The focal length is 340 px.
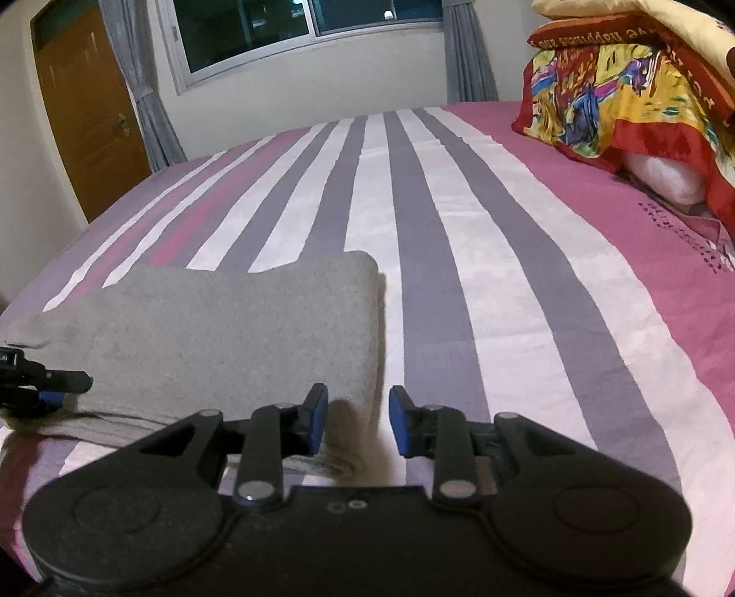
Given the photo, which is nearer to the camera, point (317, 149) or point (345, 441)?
point (345, 441)

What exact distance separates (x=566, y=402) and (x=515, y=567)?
150 mm

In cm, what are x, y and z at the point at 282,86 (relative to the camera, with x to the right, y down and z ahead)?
(-43.4, -127.8, 157.0)

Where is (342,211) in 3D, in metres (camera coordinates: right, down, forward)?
(-0.021, -0.121, 0.388)

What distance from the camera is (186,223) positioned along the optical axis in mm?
491

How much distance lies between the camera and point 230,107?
162.1 centimetres

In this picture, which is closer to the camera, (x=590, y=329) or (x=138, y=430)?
(x=138, y=430)

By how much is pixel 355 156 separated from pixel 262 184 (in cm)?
17.4

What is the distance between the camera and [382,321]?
0.765ft

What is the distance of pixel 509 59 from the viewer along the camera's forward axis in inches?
54.88

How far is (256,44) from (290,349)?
2063mm

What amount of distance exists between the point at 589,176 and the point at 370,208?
0.33 metres

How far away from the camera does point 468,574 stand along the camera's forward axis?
37 millimetres

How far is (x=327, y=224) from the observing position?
36.7 cm

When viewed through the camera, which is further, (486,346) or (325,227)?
(325,227)

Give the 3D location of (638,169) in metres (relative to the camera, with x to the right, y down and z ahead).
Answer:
(0.390, -0.203, 0.328)

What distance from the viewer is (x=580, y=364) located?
172 mm

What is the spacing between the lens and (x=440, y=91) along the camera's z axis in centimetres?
158.9

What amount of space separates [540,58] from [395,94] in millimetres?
1281

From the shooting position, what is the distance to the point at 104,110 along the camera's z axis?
145.1cm

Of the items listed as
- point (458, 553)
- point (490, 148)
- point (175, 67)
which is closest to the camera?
point (458, 553)

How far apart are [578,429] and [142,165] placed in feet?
8.01

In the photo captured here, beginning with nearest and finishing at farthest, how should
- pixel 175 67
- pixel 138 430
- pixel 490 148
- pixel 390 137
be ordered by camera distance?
pixel 138 430, pixel 490 148, pixel 390 137, pixel 175 67
